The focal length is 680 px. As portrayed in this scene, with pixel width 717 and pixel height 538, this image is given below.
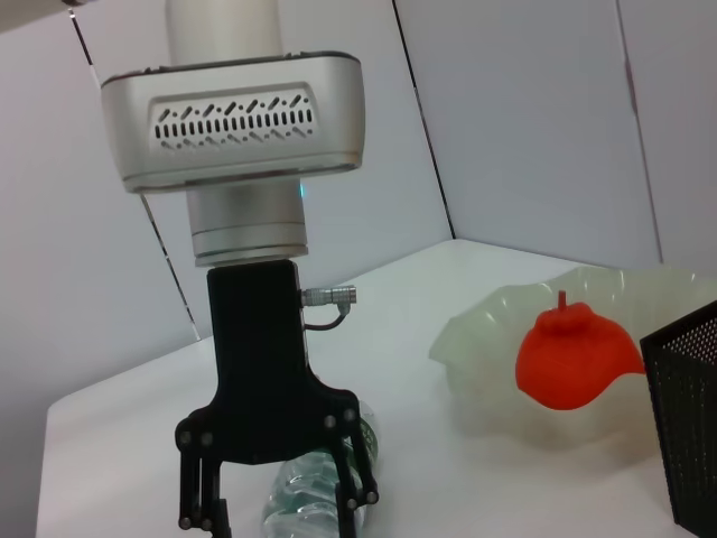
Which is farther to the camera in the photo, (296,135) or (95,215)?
(95,215)

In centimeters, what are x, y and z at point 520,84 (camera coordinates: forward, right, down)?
(77.1, 17.5, -21.0)

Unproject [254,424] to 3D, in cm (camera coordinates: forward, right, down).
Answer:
(32.1, -5.2, 7.2)

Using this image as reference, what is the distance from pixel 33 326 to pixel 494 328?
1.948ft

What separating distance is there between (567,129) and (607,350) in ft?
1.105

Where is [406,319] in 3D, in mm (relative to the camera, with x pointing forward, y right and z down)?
(776, 46, 57)

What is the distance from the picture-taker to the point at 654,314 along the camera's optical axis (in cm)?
54.7

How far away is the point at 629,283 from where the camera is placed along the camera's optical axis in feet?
1.876

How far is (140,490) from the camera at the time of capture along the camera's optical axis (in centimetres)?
58.0

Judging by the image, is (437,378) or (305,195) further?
(305,195)

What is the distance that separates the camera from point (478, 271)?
2.844ft

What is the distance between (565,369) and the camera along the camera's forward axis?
0.465m

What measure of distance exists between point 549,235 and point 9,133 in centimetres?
65.3

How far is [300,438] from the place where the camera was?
0.323m

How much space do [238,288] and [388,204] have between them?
708 mm

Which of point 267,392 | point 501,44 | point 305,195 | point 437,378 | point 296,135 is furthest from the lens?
point 305,195

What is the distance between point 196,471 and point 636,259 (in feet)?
1.745

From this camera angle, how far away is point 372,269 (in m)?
1.012

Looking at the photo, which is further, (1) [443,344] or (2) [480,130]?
(2) [480,130]

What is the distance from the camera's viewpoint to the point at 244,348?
1.036 ft

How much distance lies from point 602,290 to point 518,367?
13.4 centimetres

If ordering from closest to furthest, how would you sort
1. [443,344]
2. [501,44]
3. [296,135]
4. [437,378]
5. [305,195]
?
1. [296,135]
2. [443,344]
3. [437,378]
4. [501,44]
5. [305,195]

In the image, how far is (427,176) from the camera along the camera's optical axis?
102.1cm
